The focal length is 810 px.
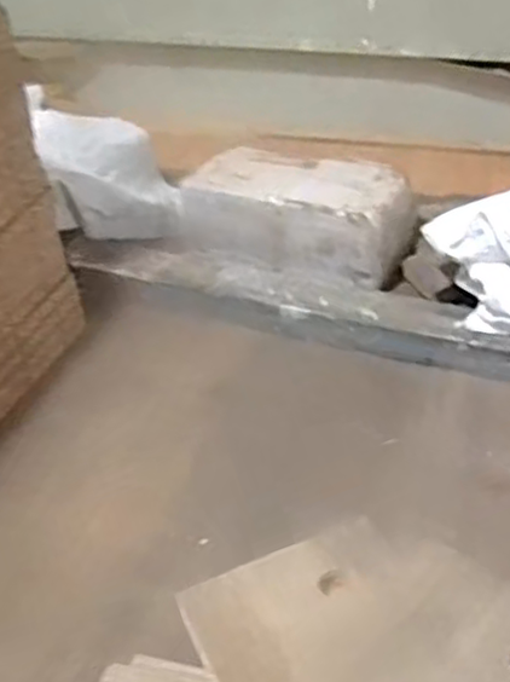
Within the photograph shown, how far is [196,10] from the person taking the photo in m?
1.216

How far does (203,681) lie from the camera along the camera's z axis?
32.8cm

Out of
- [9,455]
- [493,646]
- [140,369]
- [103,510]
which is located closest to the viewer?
[493,646]

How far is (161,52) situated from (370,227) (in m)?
0.615

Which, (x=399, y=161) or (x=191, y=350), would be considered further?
(x=399, y=161)

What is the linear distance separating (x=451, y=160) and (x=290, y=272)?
402 mm

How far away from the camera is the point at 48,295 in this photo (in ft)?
2.549

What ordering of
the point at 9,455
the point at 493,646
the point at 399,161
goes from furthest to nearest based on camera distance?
the point at 399,161 → the point at 9,455 → the point at 493,646

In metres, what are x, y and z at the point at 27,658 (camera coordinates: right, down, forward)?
(-0.152, 0.212, 0.537)

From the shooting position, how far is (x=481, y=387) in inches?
27.95

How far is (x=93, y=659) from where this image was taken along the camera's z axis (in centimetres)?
53.8

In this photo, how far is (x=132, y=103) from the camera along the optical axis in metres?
1.228

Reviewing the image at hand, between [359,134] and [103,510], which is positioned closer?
[103,510]

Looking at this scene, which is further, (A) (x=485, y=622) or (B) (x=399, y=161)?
(B) (x=399, y=161)

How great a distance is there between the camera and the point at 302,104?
1174 millimetres

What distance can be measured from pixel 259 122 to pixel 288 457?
0.665 m

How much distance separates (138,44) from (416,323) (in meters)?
0.736

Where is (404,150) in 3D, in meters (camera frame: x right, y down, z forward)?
(0.209, -0.264, 1.132)

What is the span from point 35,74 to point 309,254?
0.640m

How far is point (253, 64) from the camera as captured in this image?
3.947 ft

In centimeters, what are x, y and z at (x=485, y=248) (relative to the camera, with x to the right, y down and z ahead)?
(20.2, -8.1, 70.0)

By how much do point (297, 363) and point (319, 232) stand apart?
14.7 centimetres

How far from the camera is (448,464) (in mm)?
643
